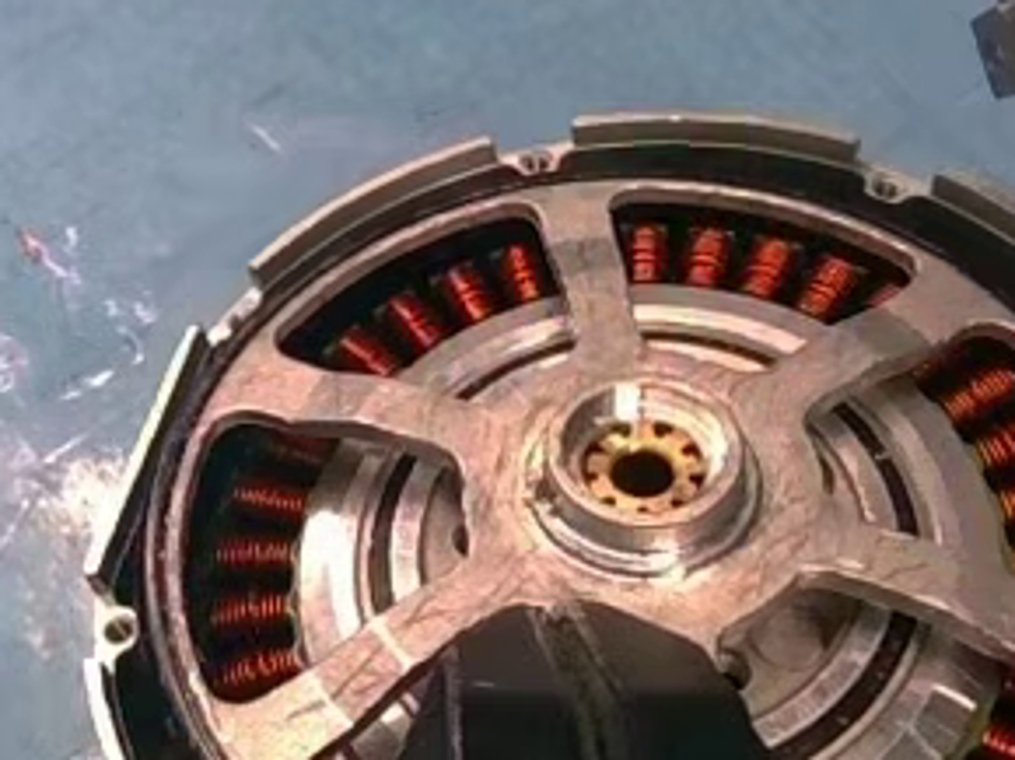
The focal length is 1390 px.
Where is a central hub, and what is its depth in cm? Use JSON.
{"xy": [638, 467], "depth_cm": 11.6}
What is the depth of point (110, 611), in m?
0.12
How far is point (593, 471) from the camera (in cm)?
11.5
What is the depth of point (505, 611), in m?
0.10
